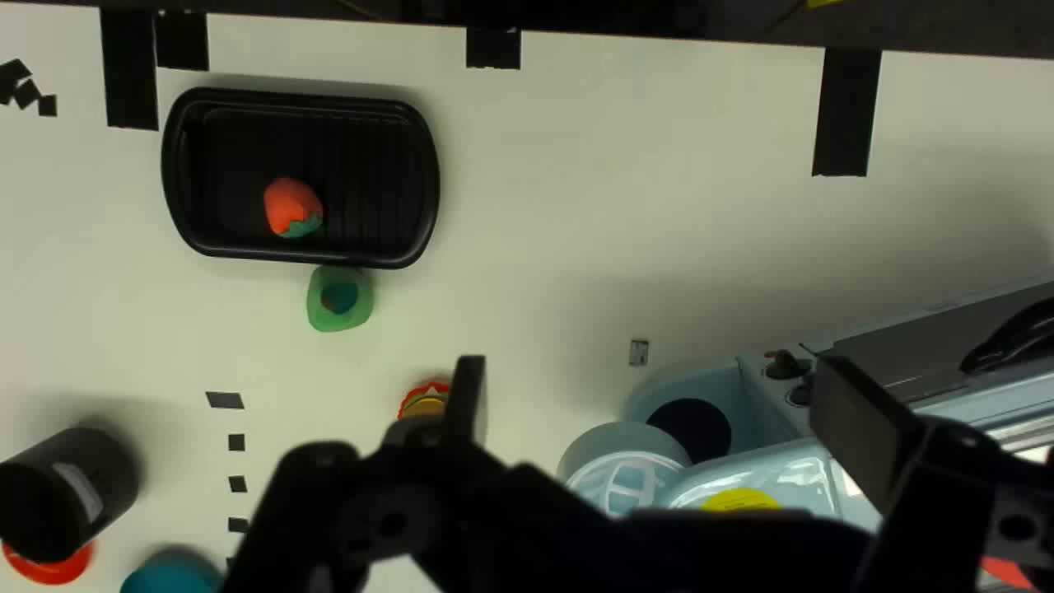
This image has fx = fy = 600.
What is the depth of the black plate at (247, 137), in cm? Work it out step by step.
True size ≈ 26.0 cm
Edges: (161, 168), (438, 188)
Size in the image = √((438 - 161)² + (188 - 168)²) = 278 px
Distance = focal length × true size / size in the image = 600 × 26.0 / 278 = 56.1 cm
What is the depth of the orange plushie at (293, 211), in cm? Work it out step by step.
True size ≈ 5.4 cm
Edges: (293, 179), (293, 237)
Size in the image = 237 - 179 = 58 px
Distance = focal length × true size / size in the image = 600 × 5.4 / 58 = 55.9 cm
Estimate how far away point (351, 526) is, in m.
0.104
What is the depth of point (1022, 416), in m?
0.389
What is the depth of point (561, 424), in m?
0.632
